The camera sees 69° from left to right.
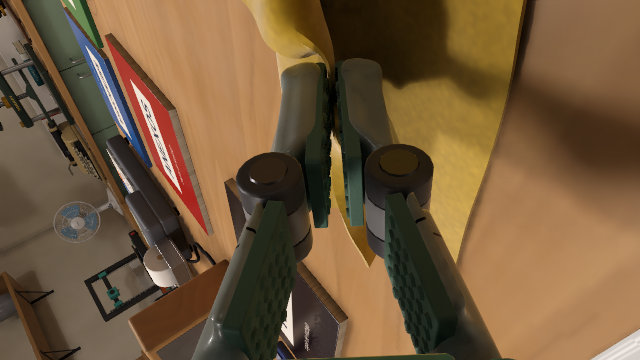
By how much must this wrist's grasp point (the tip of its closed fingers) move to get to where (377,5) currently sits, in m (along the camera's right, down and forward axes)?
(0.013, -0.036, 0.006)

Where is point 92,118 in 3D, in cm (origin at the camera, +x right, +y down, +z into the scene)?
(-111.4, -30.1, 229.8)

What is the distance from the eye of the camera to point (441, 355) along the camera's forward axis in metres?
0.062

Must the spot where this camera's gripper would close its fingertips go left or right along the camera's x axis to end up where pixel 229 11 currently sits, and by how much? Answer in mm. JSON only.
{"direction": "left", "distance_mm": 49}

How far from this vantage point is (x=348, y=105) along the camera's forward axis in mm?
120

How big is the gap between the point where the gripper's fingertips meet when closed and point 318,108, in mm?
16

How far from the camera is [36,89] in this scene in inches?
100.73

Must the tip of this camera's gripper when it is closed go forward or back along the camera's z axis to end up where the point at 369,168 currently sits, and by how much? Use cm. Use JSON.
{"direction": "back", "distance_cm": 3.4}

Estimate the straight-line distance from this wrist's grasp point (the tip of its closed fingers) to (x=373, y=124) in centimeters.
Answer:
2.4

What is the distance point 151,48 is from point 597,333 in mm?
372

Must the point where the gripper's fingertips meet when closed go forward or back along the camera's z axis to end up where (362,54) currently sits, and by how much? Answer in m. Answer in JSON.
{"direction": "forward", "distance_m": 0.024}

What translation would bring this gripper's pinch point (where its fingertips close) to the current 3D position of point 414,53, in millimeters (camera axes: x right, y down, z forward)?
(24, -21, 3)

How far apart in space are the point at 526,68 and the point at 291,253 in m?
0.071

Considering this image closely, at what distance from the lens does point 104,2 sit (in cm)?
45.2

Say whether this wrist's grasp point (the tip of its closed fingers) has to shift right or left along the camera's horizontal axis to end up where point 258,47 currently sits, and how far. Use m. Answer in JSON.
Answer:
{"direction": "left", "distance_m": 0.033}

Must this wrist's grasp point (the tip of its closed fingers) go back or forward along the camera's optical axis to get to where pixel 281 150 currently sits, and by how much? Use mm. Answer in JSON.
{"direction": "back", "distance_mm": 25}

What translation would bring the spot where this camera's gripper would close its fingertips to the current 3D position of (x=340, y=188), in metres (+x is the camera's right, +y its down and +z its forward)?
(0.003, 0.020, 0.031)

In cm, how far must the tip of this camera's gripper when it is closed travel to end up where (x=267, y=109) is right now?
12.4

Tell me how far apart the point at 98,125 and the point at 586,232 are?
2533 millimetres

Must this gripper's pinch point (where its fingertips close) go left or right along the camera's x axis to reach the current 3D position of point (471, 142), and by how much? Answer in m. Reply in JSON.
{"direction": "right", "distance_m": 0.040}
